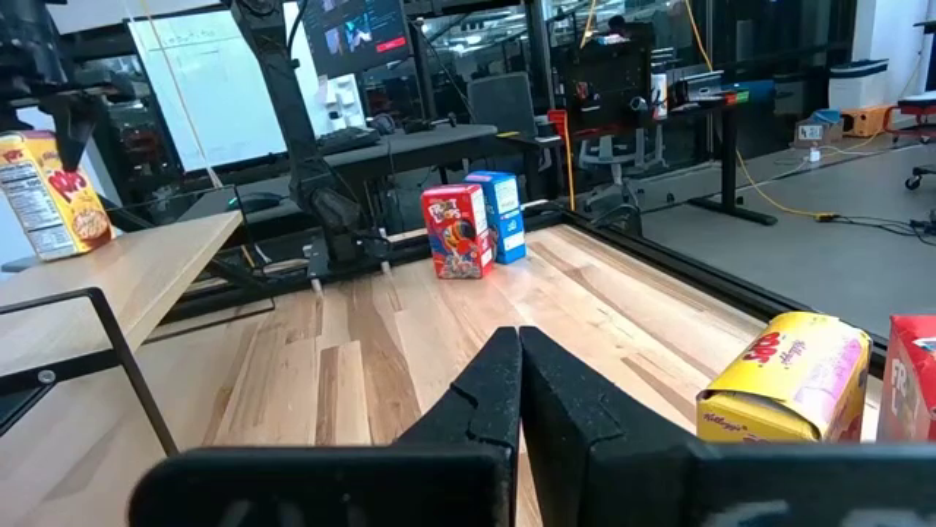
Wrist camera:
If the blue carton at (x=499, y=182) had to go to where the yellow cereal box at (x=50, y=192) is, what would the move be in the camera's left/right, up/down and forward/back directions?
18.4 in left, then 1.6 in down, then 6.8 in back
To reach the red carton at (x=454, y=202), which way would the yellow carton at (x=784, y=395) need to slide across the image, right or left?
Left
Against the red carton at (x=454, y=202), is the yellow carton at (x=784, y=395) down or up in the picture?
Down
